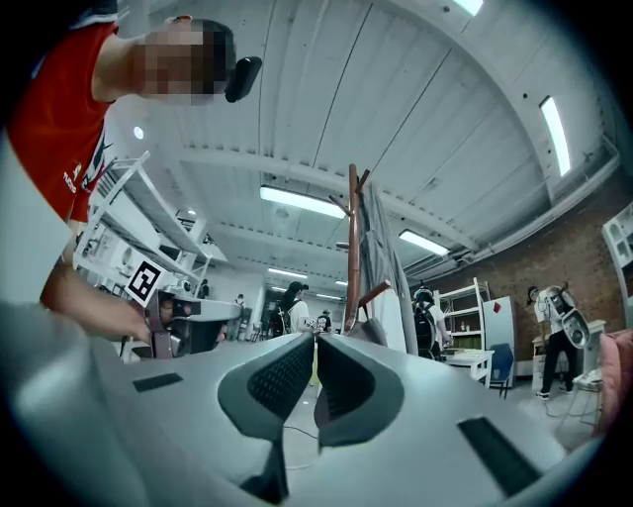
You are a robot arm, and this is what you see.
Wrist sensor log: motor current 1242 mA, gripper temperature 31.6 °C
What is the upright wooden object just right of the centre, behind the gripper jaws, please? A wooden coat stand
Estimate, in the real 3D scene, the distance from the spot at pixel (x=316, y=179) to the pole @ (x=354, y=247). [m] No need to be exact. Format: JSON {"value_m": 1.7}
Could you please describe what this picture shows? A fisheye view past a pair of gripper jaws shows a bright indoor room with a white ceiling, a wooden stand with grey fabric, shelves, a person in a red top close by on the left and several other people in the background.
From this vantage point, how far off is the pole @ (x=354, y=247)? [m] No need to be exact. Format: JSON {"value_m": 0.4}
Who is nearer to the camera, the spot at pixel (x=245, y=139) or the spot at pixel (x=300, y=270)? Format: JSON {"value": "spot at pixel (x=245, y=139)"}
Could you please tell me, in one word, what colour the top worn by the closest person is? Red
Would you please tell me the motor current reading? The motor current reading is 1242 mA.
